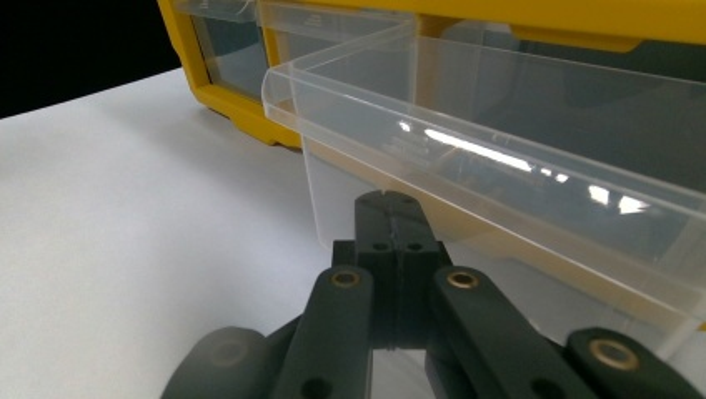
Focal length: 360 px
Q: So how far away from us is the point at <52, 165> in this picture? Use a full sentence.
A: In this image, the depth of the point at <52, 165> is roughly 28.7 centimeters.
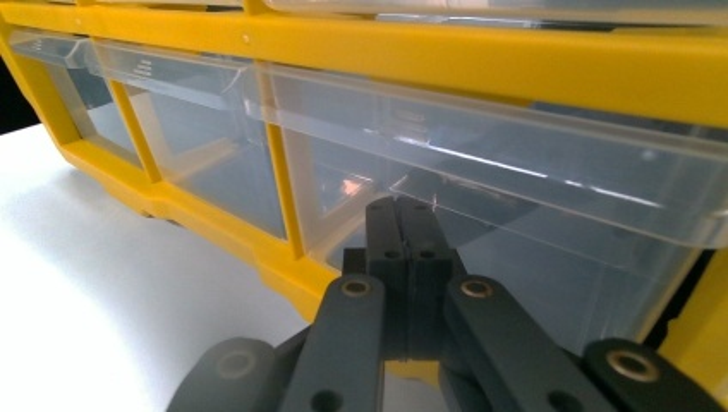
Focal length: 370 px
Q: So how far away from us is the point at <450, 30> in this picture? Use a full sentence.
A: In this image, the depth of the point at <450, 30> is roughly 7.4 centimeters.
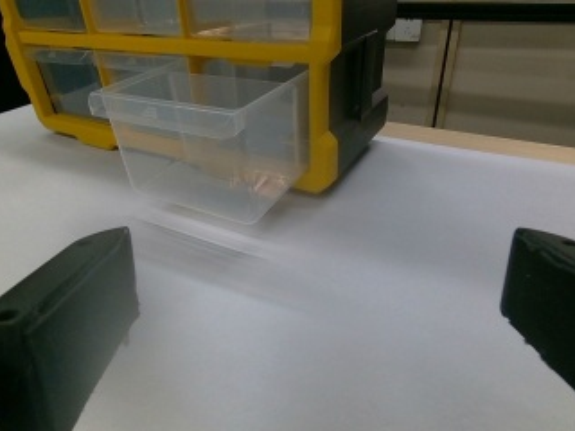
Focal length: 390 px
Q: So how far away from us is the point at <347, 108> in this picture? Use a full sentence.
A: In this image, the depth of the point at <347, 108> is roughly 33.2 centimeters.
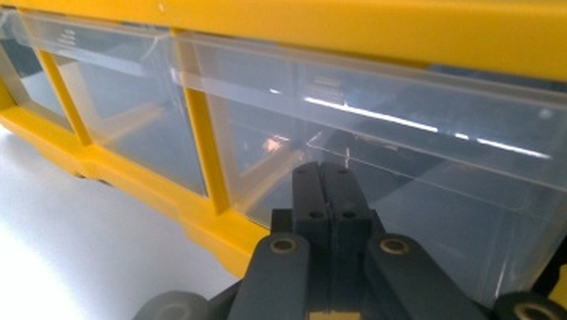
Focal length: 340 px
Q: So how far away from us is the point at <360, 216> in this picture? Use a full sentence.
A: In this image, the depth of the point at <360, 216> is roughly 7.7 centimeters.
